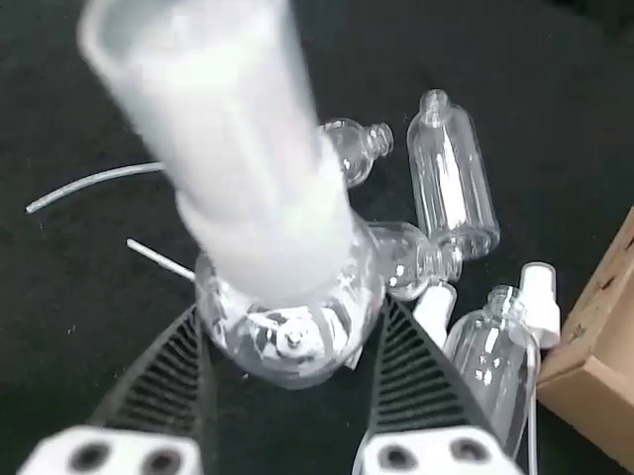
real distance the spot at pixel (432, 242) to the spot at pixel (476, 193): 35 millimeters
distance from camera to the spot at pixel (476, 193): 238 millimeters
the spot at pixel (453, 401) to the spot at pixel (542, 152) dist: 254 millimeters
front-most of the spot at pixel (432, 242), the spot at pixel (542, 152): the spot at pixel (432, 242)
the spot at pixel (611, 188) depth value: 286 millimeters
